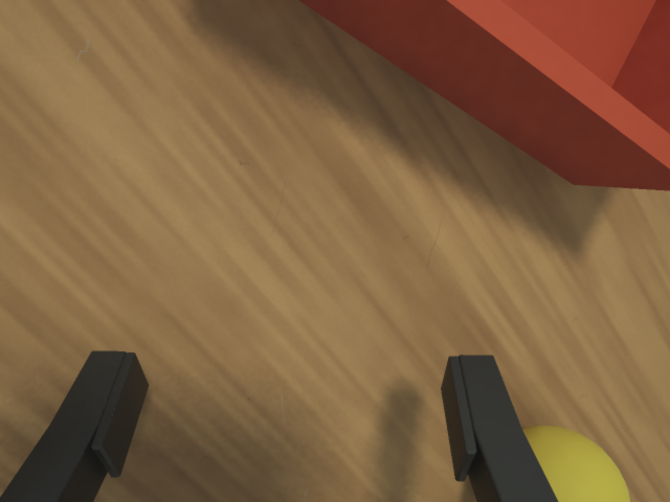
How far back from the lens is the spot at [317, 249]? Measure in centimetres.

It's about 14.0 cm away.

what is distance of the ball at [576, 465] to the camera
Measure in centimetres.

The ball at [576, 465] sits about 13.9 cm away.

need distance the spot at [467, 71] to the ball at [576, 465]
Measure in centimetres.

About 10.6 cm, straight-line.

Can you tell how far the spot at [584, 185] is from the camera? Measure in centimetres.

Looks like 16.2 cm.

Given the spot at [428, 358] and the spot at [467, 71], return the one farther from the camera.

The spot at [428, 358], by depth.

